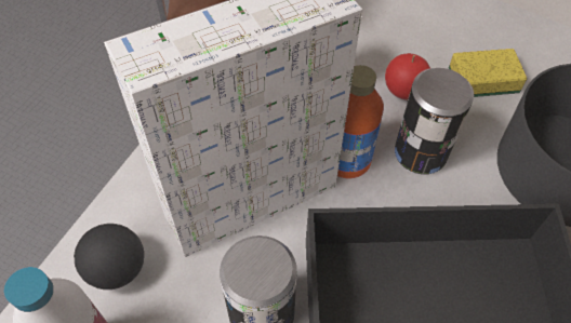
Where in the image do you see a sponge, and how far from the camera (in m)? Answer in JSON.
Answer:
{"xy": [490, 71], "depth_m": 0.755}

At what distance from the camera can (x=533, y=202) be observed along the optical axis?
2.166 ft

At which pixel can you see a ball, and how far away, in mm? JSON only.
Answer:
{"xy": [108, 256], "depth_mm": 573}

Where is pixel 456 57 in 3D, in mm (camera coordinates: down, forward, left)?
(-136, 768, -224)

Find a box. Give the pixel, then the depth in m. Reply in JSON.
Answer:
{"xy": [242, 104], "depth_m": 0.484}

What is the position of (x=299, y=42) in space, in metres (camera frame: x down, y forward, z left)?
(-0.091, 0.460, -0.011)

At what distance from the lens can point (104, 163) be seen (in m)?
1.569

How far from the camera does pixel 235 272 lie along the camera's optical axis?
1.645 ft

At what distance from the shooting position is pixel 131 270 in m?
0.588

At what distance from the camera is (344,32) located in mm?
478

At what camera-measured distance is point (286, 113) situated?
52.5cm

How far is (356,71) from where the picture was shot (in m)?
0.595

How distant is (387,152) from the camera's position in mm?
719
